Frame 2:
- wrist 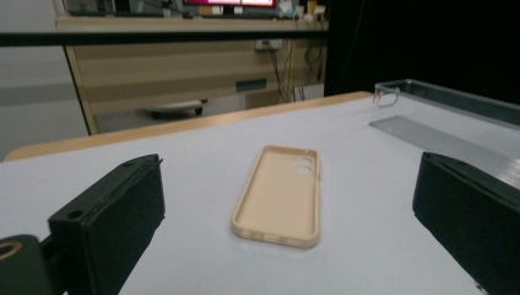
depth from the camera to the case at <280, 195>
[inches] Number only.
11.7

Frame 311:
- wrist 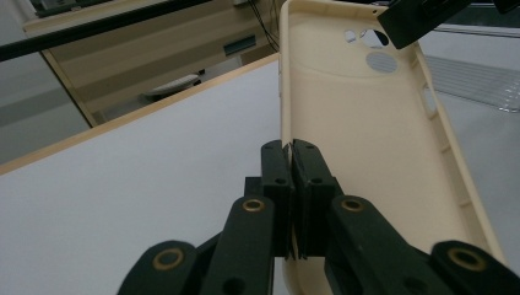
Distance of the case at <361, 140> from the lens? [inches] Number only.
5.1

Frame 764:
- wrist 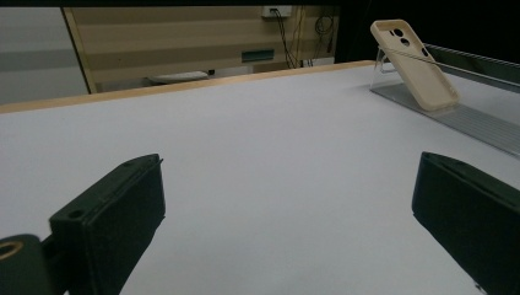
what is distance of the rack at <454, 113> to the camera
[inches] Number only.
14.9

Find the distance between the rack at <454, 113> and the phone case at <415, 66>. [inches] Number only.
3.6

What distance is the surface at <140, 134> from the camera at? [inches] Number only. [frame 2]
18.6

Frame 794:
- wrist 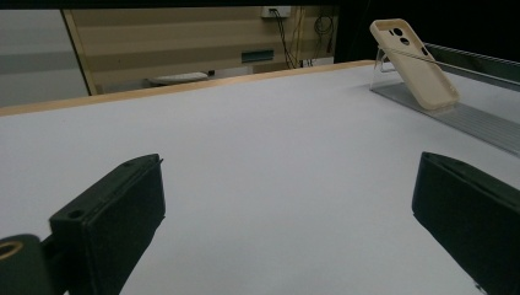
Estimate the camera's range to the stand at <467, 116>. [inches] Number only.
14.6

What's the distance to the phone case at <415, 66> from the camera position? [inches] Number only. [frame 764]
16.1

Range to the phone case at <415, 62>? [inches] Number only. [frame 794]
16.3

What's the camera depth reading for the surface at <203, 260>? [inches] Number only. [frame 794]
6.8

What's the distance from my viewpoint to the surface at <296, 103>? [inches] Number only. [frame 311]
5.5

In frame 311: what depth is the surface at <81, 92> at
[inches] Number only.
49.3

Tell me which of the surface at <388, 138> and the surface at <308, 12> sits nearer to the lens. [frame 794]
surface at <388, 138>

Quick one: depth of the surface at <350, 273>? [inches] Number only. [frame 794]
6.6

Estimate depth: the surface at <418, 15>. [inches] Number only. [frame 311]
5.4

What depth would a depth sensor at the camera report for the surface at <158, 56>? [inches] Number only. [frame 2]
52.0

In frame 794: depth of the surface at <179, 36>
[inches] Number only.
52.6

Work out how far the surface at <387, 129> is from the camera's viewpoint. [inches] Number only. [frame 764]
13.2

